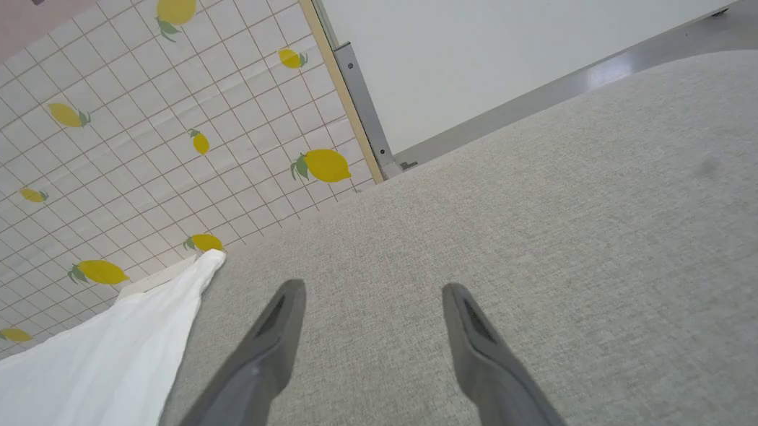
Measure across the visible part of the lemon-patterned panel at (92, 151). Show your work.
Actual size ≈ 49.2 cm
Edges: (40, 38), (148, 272)
Apparent size = √((148 - 40)² + (272 - 38)²) = 258 px
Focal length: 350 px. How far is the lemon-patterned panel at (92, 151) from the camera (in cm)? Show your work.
Distance from the camera = focal length · actual size / apparent size = 350 · 49.2 / 258 = 66.7 cm
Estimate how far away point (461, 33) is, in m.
0.818
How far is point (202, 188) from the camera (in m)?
0.750
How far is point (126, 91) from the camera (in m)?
0.621
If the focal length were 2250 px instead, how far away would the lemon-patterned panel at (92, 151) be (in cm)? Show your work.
Distance from the camera = focal length · actual size / apparent size = 2250 · 49.2 / 258 = 429.1 cm
